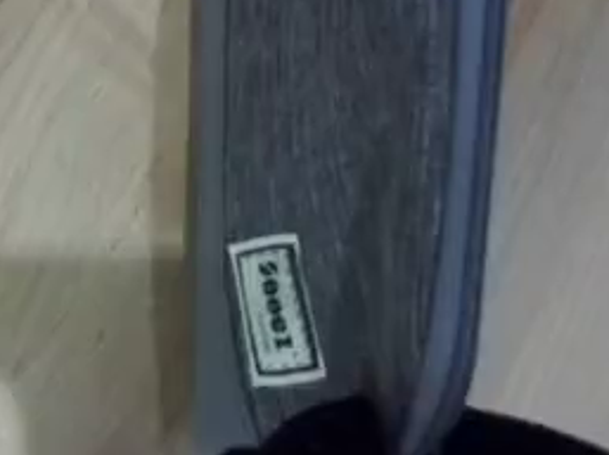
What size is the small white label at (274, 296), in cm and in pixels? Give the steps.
Actual size ≈ 3.5 cm
Edge pixels: (264, 237), (289, 384)
Apparent size = √((289 − 264)² + (384 − 237)²) = 149 px
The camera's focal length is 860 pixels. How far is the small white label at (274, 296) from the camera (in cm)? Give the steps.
Distance = focal length × actual size ÷ apparent size = 860 × 3.5 ÷ 149 = 20.2 cm
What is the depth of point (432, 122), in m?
0.175
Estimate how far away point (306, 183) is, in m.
0.194
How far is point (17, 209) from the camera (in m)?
0.244
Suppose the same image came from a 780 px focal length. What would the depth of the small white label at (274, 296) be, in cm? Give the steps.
Distance = focal length × actual size ÷ apparent size = 780 × 3.5 ÷ 149 = 18.3 cm
